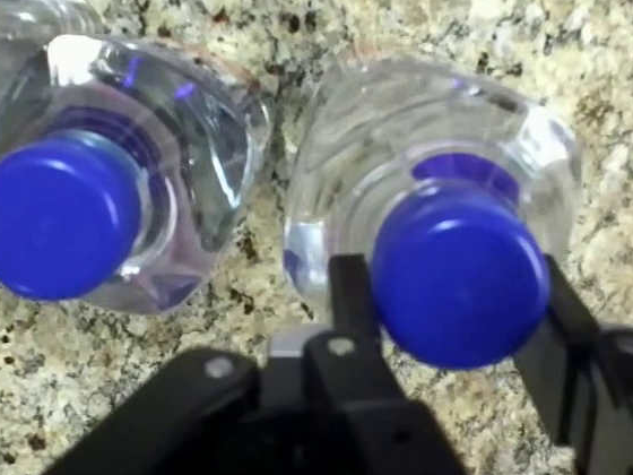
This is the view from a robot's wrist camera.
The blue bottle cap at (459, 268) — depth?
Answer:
0.139 metres.
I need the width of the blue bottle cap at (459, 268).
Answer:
0.029 metres.
